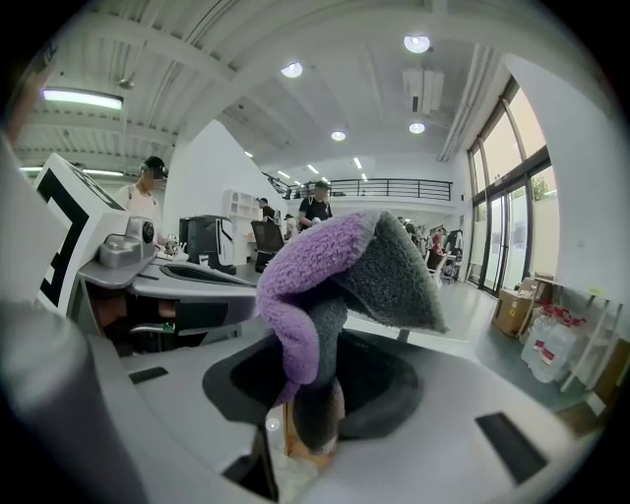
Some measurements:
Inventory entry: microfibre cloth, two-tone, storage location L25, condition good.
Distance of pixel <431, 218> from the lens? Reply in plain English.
The estimated depth of pixel <431, 218> from the camera is 4.3 meters.
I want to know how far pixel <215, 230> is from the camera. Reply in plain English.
From the lens, pixel <215, 230> is about 2.0 meters away.
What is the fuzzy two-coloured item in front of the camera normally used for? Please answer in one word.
Cleaning
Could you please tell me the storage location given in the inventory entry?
The storage location given is L25.
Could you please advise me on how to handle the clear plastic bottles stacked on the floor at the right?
Lift them with a firm, steady grip and keep them upright so they don't tip or get punctured.
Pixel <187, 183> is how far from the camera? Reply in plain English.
Looking through the camera, pixel <187, 183> is about 2.2 meters away.
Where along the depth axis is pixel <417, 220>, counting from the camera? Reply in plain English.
The estimated depth of pixel <417, 220> from the camera is 4.5 meters.
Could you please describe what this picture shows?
A fisheye view of a bright, high-ceilinged workspace shows a purple and grey cloth held up in front of the camera, with people, desks and chairs in the background.
